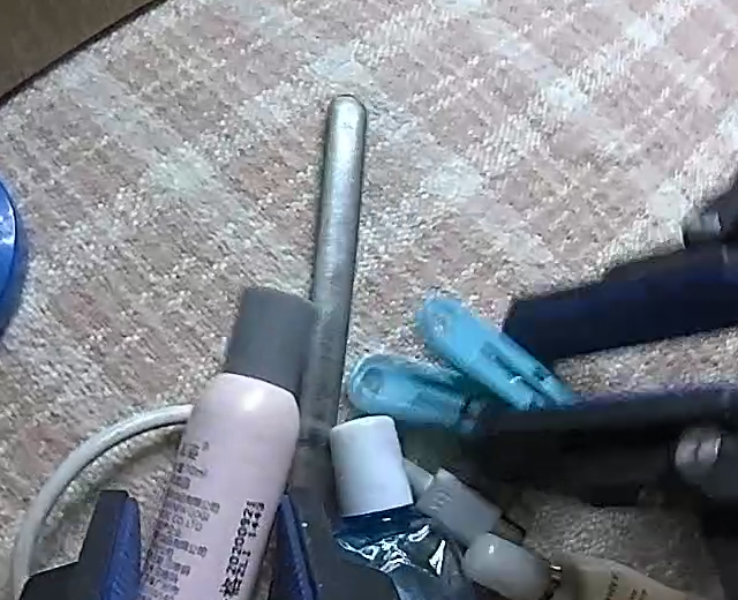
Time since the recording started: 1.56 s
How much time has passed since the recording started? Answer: 1.56 seconds
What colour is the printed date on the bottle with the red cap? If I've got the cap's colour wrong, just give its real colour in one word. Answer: Grey
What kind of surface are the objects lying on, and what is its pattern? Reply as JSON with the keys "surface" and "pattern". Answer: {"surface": "woven fabric", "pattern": "checked"}
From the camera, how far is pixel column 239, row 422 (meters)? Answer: 0.114 metres
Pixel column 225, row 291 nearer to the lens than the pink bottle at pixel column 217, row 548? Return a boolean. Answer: False
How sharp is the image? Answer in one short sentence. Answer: The image is somewhat soft and grainy, with fine details smeared.
